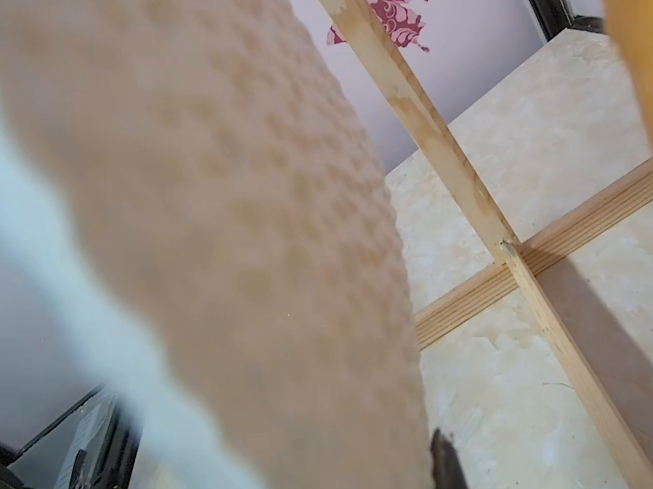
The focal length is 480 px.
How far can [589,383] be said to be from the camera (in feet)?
0.79

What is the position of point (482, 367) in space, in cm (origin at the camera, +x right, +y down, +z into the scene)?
(11.4, 8.3, 33.7)

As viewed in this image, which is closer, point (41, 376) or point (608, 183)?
point (608, 183)

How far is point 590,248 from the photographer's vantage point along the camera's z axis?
330mm

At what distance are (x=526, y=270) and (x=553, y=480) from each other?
122 millimetres

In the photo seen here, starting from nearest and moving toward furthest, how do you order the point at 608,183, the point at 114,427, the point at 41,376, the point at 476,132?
the point at 608,183 < the point at 476,132 < the point at 114,427 < the point at 41,376

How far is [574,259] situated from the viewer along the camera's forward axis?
0.34 meters

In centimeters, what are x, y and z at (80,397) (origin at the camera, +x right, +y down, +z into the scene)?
(-36.0, 21.1, 82.4)

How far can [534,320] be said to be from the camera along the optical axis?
0.33 m

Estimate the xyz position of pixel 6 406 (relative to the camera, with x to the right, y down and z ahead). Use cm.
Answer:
(-45.3, 21.6, 81.4)

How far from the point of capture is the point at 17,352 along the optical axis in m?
0.78

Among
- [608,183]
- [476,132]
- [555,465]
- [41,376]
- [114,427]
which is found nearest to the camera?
[555,465]

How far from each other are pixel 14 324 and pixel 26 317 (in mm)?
17

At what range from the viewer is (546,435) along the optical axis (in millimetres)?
275

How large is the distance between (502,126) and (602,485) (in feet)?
1.26

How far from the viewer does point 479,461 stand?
11.67 inches

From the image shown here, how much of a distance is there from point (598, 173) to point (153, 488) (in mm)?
511

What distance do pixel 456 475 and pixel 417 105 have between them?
0.806 feet

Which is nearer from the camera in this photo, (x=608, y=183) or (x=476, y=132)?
(x=608, y=183)

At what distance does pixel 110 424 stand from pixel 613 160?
0.66m

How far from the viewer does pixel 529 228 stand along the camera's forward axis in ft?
1.27

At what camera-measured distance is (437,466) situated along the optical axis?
0.09m
